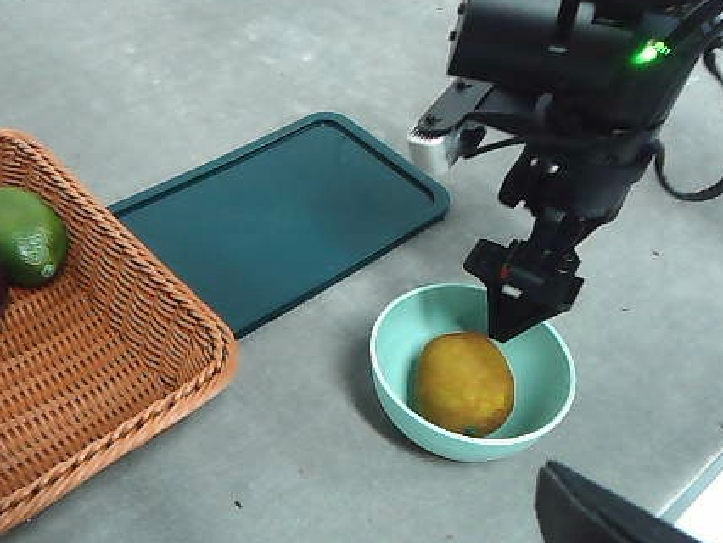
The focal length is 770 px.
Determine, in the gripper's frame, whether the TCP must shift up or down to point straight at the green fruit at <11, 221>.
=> Down
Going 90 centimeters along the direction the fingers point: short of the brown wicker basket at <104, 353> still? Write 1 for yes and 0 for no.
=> 0
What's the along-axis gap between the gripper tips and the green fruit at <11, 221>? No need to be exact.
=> 39 centimeters
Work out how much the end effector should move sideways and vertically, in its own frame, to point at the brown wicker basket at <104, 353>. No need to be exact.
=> 10 centimeters to the left / 14 centimeters down
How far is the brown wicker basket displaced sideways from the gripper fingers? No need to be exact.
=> 10 centimeters to the left
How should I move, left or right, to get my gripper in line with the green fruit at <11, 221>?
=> Left
